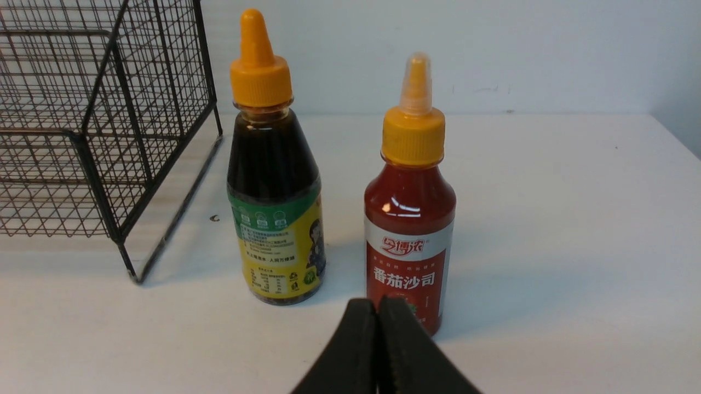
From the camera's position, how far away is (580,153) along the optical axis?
522mm

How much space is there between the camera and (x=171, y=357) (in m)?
0.304

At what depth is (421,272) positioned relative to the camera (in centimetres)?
27.4

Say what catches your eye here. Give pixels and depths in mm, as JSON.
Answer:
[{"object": "red squeeze bottle", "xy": [410, 219], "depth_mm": 251}, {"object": "dark squeeze bottle", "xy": [274, 186], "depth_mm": 280}]

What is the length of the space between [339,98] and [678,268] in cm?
38.6

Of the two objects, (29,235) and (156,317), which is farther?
(29,235)

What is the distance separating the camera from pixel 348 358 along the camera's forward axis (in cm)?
8.6

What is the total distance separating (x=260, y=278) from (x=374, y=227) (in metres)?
0.100

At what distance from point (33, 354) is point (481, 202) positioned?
13.86 inches

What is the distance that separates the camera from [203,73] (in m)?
0.513

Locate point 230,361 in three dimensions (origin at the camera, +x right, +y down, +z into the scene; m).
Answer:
(-0.079, 0.094, 0.302)

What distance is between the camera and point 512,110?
602mm

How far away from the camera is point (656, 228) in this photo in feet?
1.356

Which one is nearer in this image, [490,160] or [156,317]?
[156,317]

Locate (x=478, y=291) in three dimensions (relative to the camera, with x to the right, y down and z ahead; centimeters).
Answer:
(8.3, 6.0, 35.1)

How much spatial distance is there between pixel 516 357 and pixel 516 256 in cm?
9.9

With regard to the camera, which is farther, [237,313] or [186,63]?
[186,63]

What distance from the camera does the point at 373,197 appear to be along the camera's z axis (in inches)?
10.36
